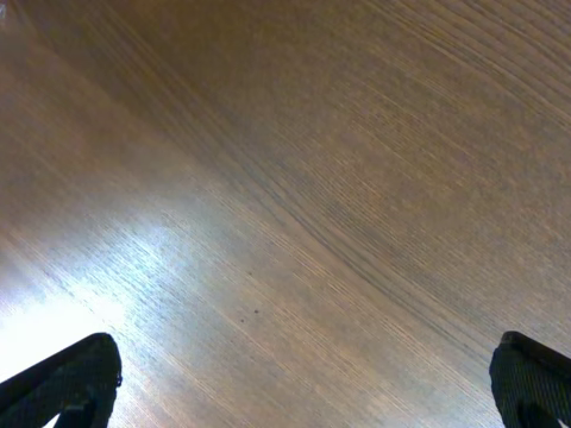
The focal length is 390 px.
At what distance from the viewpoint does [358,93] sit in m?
0.280

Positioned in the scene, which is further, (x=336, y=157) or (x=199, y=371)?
(x=199, y=371)

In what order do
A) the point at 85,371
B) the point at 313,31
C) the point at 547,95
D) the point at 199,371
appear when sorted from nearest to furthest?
the point at 85,371 → the point at 547,95 → the point at 313,31 → the point at 199,371

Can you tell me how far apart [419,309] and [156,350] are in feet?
0.817

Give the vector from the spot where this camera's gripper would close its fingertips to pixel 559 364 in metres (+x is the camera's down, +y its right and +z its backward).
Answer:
(-0.005, 0.047, 0.025)

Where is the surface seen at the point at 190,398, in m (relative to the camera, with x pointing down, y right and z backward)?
(0.175, -0.089, -0.371)

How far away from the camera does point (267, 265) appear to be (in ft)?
1.063

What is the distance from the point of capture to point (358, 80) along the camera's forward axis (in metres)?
0.279

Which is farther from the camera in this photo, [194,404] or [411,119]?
[194,404]

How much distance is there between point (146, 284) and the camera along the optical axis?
1.215ft

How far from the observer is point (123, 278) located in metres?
0.379

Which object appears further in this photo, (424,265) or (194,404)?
(194,404)

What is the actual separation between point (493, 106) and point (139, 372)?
38.9cm

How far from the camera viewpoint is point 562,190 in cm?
24.2

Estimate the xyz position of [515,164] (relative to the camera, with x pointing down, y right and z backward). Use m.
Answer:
(-0.033, 0.156, -0.249)

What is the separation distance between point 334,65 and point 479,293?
0.197 meters

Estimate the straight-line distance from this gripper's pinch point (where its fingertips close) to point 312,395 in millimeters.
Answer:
261

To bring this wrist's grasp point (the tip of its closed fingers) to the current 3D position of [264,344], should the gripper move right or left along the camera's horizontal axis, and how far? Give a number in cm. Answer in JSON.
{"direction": "left", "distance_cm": 2.3}

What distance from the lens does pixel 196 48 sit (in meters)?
0.320

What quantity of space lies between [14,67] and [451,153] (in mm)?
410

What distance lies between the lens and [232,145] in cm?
32.1

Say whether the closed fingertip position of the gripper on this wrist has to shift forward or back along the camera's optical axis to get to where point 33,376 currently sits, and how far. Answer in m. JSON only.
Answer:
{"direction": "back", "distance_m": 0.022}

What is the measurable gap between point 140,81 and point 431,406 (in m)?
0.360

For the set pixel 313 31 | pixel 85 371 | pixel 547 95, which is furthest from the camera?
pixel 313 31

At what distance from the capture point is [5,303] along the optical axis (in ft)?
1.446

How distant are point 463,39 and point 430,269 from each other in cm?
16.1

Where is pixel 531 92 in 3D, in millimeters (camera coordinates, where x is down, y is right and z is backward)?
(-80, 161, -241)
